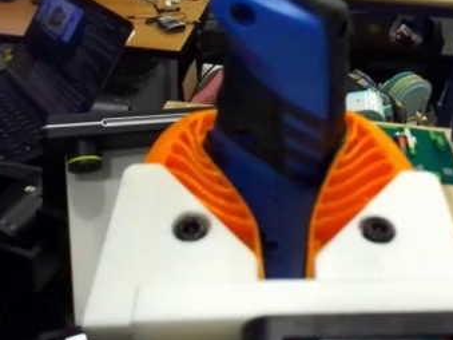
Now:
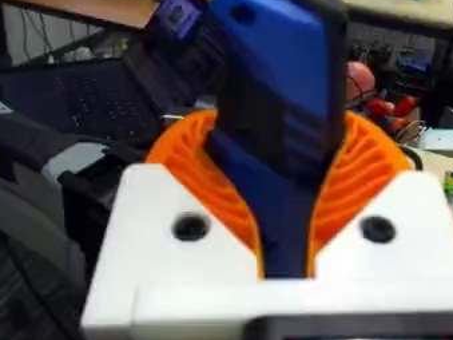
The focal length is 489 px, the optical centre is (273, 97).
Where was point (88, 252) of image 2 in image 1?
out of view
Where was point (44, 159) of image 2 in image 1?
out of view
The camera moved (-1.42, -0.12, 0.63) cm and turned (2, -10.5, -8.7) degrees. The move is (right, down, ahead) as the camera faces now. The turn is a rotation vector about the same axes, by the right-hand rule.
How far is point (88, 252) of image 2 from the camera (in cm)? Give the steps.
Match in image 1: out of view, so can't triangulate
Estimated depth ≈ 41.0 cm
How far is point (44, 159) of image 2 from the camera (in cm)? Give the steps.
Match in image 1: out of view, so can't triangulate
Estimated depth ≈ 41.6 cm
